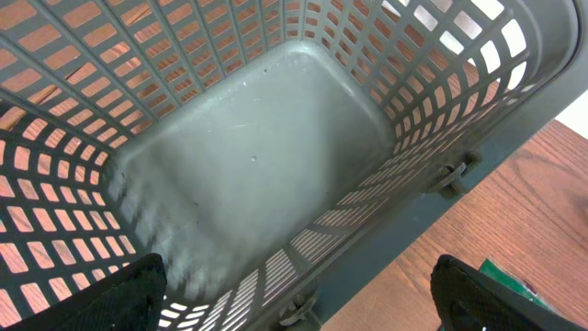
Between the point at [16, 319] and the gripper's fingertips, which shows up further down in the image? the point at [16, 319]
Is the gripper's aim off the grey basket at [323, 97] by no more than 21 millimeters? no
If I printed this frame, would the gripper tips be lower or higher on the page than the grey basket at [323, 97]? lower
